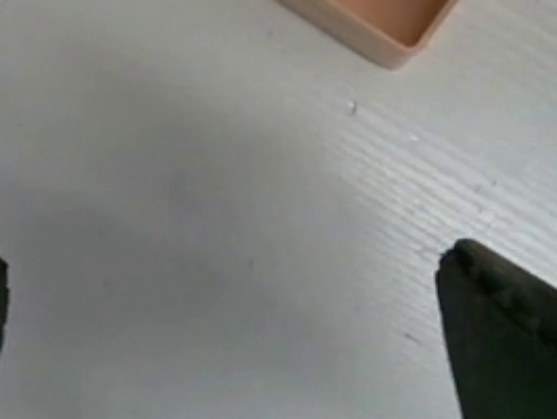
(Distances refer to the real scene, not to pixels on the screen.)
| Euclidean the spot at pixel (143, 32)–the spot at pixel (158, 411) | 13 centimeters |
| distance camera to the spot at pixel (158, 411) | 29 centimeters |
| the spot at pixel (290, 51) to the spot at pixel (530, 78) straight line | 8 centimeters |
| point-to-point distance the spot at pixel (233, 275)–the spot at pixel (499, 3) | 13 centimeters |
| camera depth of the spot at pixel (143, 32) | 28 centimeters |
| the spot at pixel (530, 78) observed depth | 29 centimeters |
